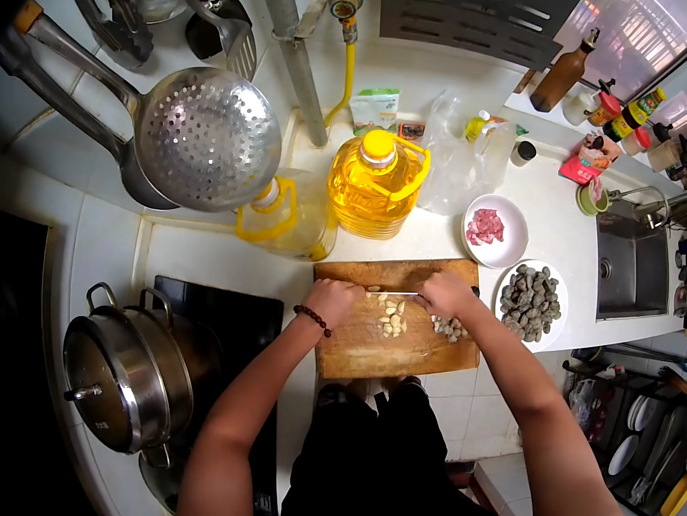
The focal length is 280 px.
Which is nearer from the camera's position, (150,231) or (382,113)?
(382,113)

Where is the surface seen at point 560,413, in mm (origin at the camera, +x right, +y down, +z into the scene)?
(268, 202, 234)

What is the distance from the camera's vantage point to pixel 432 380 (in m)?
1.350

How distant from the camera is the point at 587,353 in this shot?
116.3 cm

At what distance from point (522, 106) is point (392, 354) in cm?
70.2

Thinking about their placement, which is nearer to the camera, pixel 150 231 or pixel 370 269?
pixel 370 269

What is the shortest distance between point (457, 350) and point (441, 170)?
41.5 centimetres

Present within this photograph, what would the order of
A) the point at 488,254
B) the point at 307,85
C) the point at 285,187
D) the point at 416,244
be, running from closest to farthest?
the point at 285,187 < the point at 307,85 < the point at 488,254 < the point at 416,244

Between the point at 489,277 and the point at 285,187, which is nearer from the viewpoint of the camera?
the point at 285,187

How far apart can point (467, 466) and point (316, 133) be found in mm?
1820

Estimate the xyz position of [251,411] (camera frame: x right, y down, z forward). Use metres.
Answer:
(-0.130, 0.207, 0.326)

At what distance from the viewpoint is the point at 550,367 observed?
1249 millimetres

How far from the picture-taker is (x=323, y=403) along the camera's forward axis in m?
0.729

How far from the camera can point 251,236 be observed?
36.7cm

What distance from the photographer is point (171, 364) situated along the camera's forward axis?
39.3 centimetres

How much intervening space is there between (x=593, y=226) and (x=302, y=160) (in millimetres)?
905

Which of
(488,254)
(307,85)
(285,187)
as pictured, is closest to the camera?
(285,187)

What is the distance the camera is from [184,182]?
0.220 meters

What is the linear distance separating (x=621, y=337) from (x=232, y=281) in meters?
1.206

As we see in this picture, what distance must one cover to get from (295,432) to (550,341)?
71.0 centimetres

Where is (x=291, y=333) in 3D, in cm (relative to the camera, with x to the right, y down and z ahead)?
(-8.3, 11.7, 42.6)

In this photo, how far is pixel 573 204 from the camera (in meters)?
0.630

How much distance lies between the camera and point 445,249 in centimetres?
65.0
